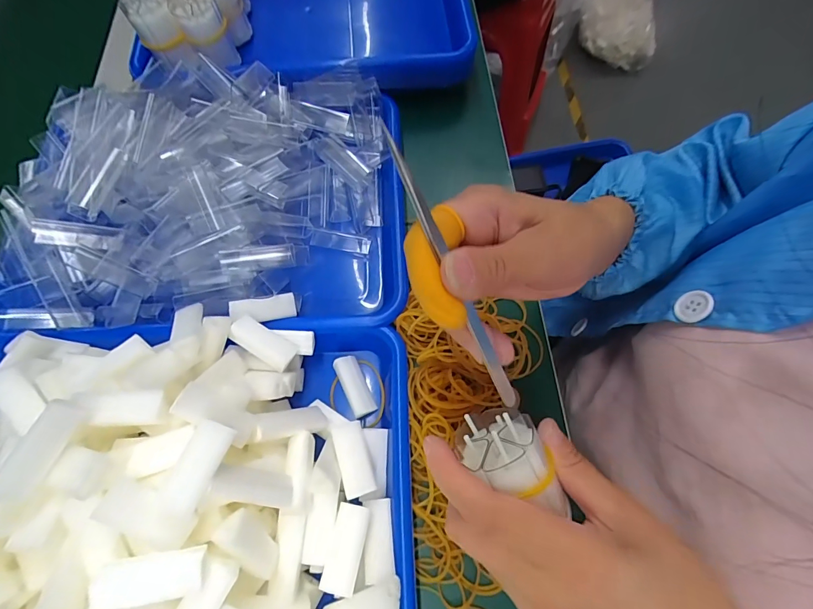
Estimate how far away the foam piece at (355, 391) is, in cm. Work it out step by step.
Edges: (341, 356), (367, 415)
True size parallel to the image plane: about 4.8 cm
Size in pixels = sqrt((367 - 341)^2 + (415 - 356)^2) = 64 px
Focal length: about 380 px
Depth = focal length * true size / size in pixels = 380 * 4.8 / 64 = 28.5 cm
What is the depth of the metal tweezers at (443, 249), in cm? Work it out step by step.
Edges: (381, 123), (512, 408)
True size parallel to the image plane: about 13.7 cm
Size in pixels = sqrt((512 - 381)^2 + (408 - 123)^2) = 314 px
Depth = focal length * true size / size in pixels = 380 * 13.7 / 314 = 16.6 cm
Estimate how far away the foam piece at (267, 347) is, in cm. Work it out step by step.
Edges: (234, 321), (291, 360)
True size parallel to the image plane: about 4.9 cm
Size in pixels = sqrt((291 - 234)^2 + (360 - 321)^2) = 69 px
Depth = focal length * true size / size in pixels = 380 * 4.9 / 69 = 27.0 cm
